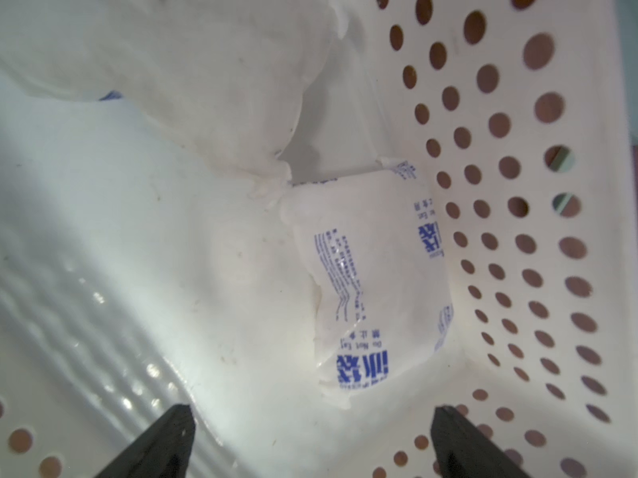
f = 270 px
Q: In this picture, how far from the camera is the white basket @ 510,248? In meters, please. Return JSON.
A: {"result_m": 0.114}
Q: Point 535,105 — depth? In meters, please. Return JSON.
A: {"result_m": 0.089}
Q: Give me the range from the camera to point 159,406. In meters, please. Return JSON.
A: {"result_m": 0.119}
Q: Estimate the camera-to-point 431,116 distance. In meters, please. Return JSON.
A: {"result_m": 0.119}
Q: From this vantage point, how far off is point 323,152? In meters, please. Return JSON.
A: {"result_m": 0.129}
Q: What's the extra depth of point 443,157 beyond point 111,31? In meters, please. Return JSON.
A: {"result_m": 0.051}
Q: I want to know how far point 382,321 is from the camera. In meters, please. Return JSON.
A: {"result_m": 0.115}
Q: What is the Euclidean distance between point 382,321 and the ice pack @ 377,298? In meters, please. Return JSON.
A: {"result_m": 0.010}
